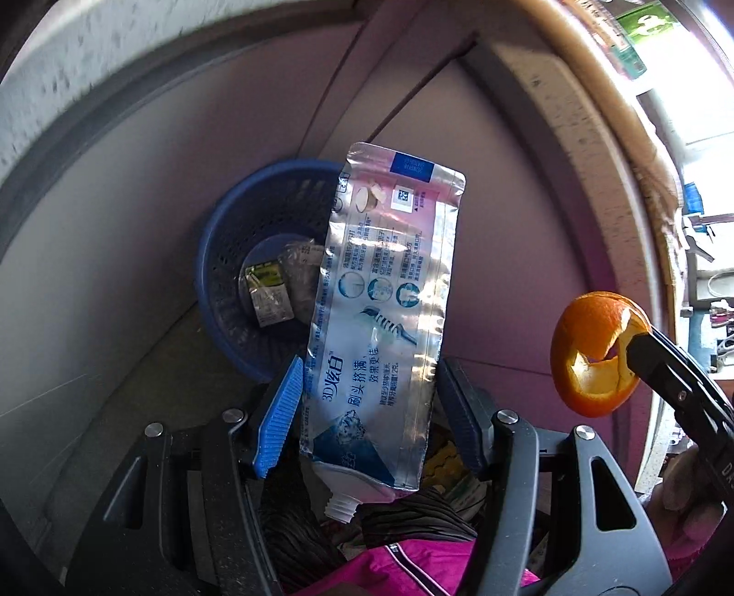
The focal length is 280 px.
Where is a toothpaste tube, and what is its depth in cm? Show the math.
Pixel: (388, 251)
Endpoints: (311, 326), (440, 345)
Size in the image = √((440 − 311)² + (345 − 326)²) = 130 px
Physical size ≈ 5.0 cm
Distance from the camera = focal length × physical size / size in the image = 280 × 5.0 / 130 = 10.8 cm
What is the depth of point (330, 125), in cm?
23.5
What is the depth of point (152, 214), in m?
0.121
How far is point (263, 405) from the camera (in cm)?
7.9
